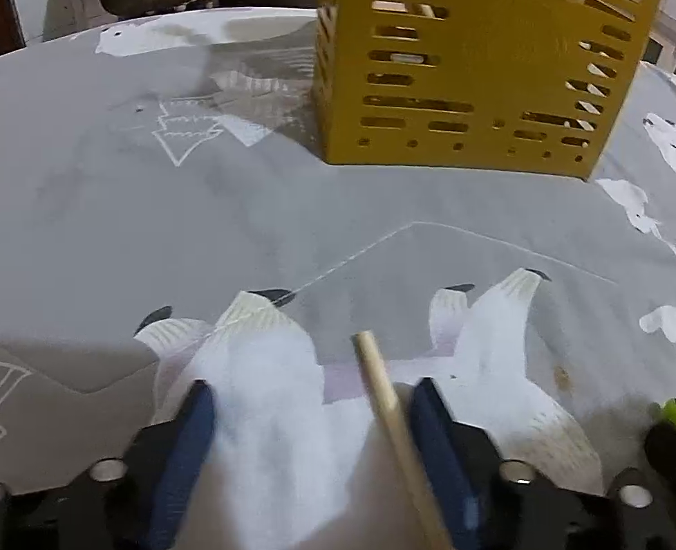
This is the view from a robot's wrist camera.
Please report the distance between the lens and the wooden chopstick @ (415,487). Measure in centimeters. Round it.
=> Measured from the camera, the wooden chopstick @ (415,487) is 11 cm away.
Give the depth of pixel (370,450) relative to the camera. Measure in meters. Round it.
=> Pixel (370,450) lies at roughly 0.11 m from the camera.
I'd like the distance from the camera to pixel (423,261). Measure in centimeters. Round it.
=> The distance from the camera to pixel (423,261) is 16 cm.
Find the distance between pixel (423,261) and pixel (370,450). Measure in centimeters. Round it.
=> Between pixel (423,261) and pixel (370,450), the distance is 7 cm.
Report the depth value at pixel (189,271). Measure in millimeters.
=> The camera sees pixel (189,271) at a depth of 146 mm.
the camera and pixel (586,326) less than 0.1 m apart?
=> no
